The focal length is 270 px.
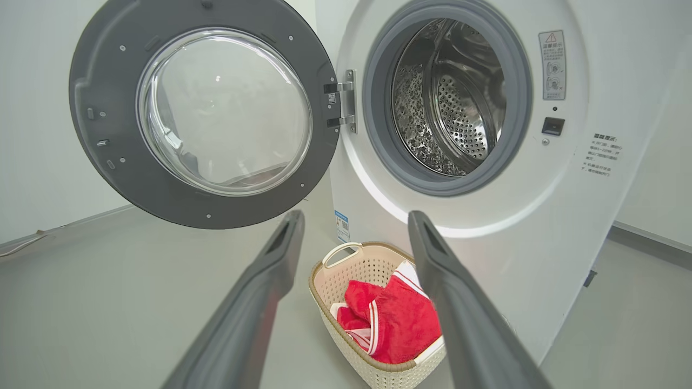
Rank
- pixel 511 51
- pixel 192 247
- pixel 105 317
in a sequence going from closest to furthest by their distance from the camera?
pixel 511 51 → pixel 105 317 → pixel 192 247

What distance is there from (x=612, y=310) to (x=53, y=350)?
4.228 feet

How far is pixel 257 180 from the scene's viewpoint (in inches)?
20.64

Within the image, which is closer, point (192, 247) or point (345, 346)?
point (345, 346)

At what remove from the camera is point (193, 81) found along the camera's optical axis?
1.399 ft

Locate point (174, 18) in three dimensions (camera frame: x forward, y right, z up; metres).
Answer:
(0.382, -0.257, 0.295)

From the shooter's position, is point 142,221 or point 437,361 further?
point 142,221

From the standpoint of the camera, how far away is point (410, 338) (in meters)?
0.444

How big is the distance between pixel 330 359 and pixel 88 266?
0.855 metres

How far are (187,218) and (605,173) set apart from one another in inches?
24.27

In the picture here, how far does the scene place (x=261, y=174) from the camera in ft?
1.724

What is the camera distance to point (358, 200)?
65.0 centimetres

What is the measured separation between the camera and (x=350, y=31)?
48.2cm

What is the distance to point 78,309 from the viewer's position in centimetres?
66.5

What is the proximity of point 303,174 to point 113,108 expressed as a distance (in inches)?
12.78

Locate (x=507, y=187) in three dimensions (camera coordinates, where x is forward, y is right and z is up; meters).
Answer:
(0.395, 0.241, 0.043)

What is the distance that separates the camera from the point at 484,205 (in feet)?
1.414

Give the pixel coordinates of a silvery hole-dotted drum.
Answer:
[460,108]
